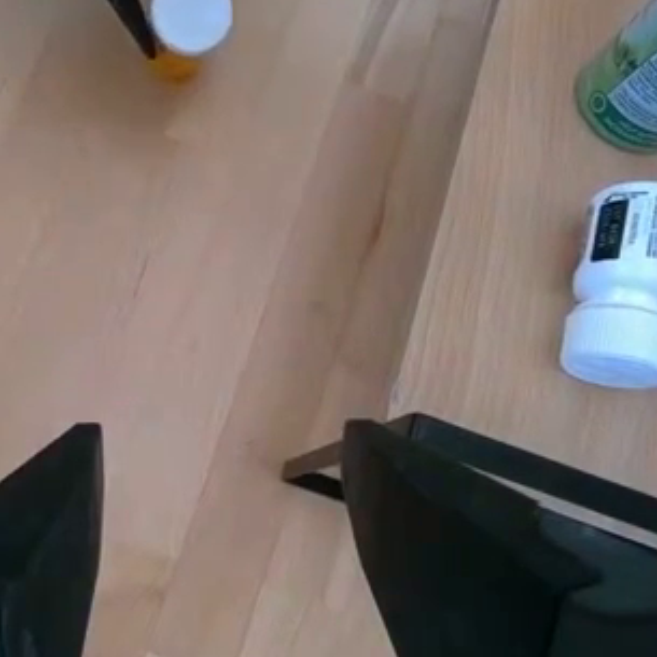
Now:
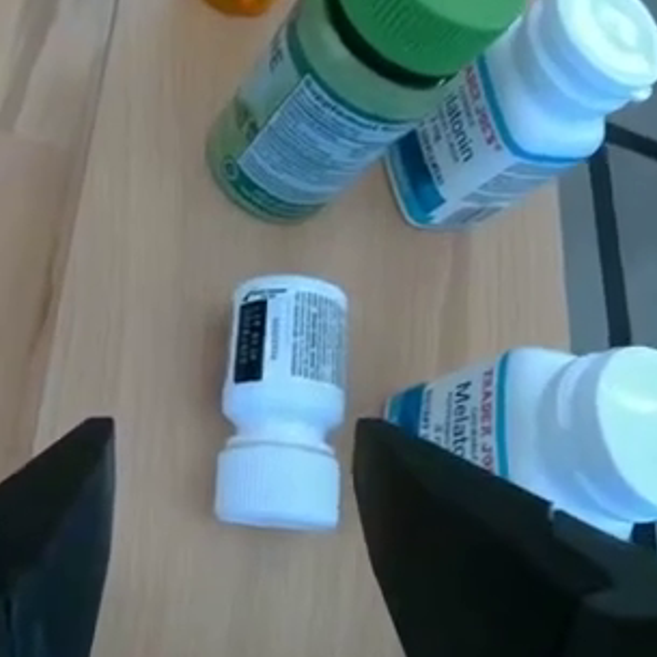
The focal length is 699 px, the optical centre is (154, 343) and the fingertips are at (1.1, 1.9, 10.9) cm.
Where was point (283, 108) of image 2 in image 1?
out of view
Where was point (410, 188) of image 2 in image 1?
out of view
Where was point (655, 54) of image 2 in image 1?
out of view
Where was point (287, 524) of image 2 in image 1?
[625, 368]
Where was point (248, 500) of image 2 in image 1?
[593, 347]
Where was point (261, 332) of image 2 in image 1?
[621, 224]
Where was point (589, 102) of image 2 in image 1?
out of view
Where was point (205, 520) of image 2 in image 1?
[549, 368]
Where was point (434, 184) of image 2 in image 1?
out of view
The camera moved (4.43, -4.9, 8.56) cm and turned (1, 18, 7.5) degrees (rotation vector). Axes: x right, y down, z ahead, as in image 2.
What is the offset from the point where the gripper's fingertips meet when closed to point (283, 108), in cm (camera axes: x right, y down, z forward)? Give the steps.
Match in image 1: out of view, so can't triangulate
Depth by eye ≈ 19.6 cm
Right of the camera = (x - centre x) · depth / focal length = (283 - 154) · 19.6 / 699 = 3.6 cm
Down from the camera = (y - centre y) · depth / focal length = (108 - 343) · 19.6 / 699 = -6.6 cm
Offset = (right, down, depth) - fingertips = (3.6, -6.6, 19.6) - (1.1, 1.9, 10.9) = (2.5, -8.5, 8.7) cm
Between the fingers? no
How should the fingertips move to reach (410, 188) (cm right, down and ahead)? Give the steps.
Match in image 1: out of view, so can't triangulate
Depth by eye ≈ 24.9 cm
Right of the camera = (x - centre x) · depth / focal length = (410 - 154) · 24.9 / 699 = 9.1 cm
Down from the camera = (y - centre y) · depth / focal length = (188 - 343) · 24.9 / 699 = -5.5 cm
Offset = (right, down, depth) - fingertips = (9.1, -5.5, 24.9) - (1.1, 1.9, 10.9) = (8.0, -7.4, 14.0) cm
Between the fingers? no
